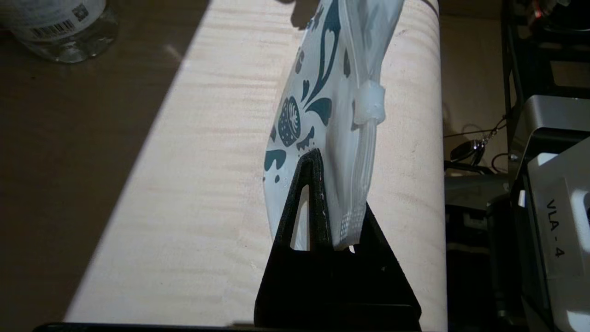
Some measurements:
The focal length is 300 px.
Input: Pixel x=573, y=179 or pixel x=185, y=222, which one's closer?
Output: pixel x=185, y=222
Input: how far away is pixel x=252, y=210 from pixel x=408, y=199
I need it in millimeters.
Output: 97 millimeters
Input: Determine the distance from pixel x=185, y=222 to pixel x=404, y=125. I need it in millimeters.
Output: 159 millimeters
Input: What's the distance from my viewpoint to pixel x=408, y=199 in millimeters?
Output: 188 millimeters
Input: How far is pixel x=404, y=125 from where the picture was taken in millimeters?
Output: 211 millimeters
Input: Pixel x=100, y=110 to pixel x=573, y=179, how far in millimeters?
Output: 436 millimeters
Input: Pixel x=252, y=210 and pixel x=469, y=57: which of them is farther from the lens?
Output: pixel x=469, y=57
